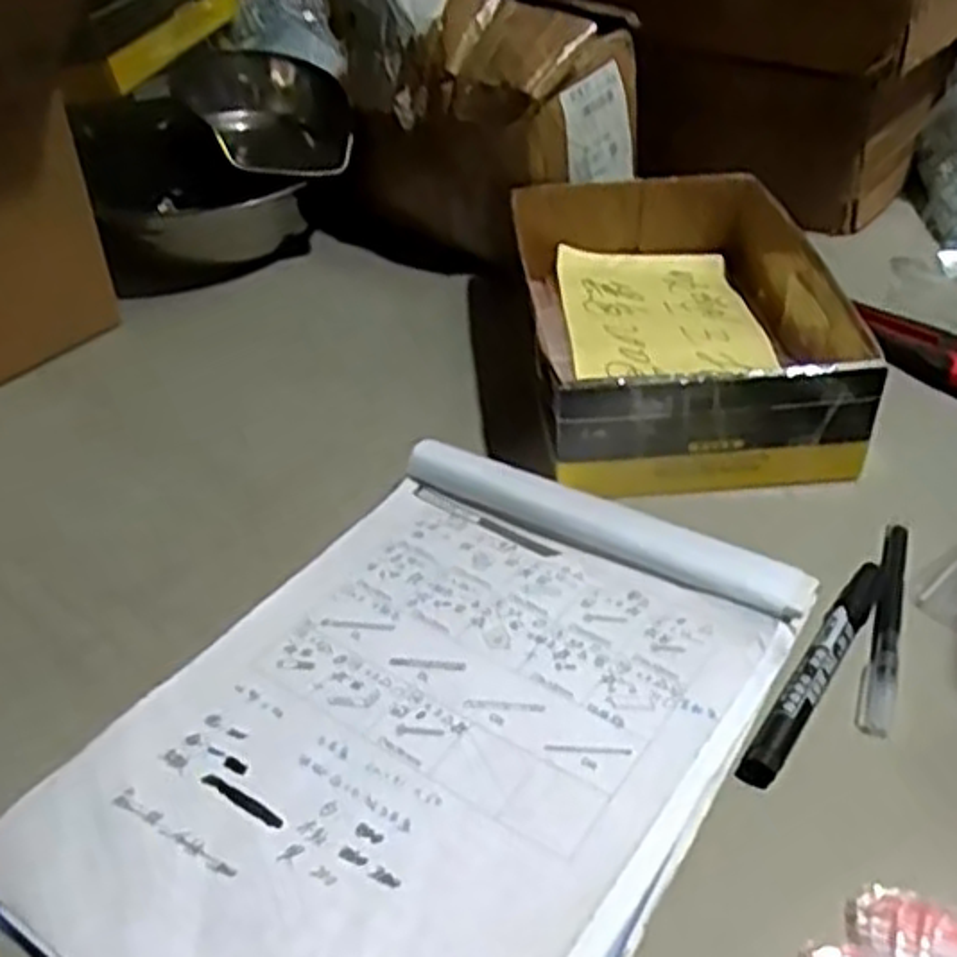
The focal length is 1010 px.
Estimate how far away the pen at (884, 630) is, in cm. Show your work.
Opposite edges: (904, 527), (870, 735)
True size across the line of sight ≈ 10.0 cm
Size in the image = √((904 - 870)² + (735 - 527)²) = 211 px
Distance from the camera = focal length · true size / size in the image = 1010 · 10.0 / 211 = 47.9 cm
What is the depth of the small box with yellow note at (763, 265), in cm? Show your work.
Opposite edges: (538, 363), (886, 363)
True size across the line of sight ≈ 21.3 cm
Size in the image = 886 - 538 = 348 px
Distance from the camera = focal length · true size / size in the image = 1010 · 21.3 / 348 = 61.8 cm
